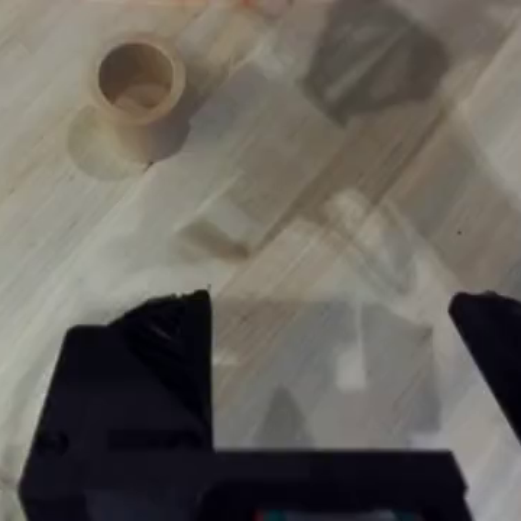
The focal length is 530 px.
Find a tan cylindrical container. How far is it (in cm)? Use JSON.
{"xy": [138, 73], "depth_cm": 33.3}
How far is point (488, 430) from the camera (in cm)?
32.7
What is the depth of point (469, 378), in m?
0.333
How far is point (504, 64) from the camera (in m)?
0.379
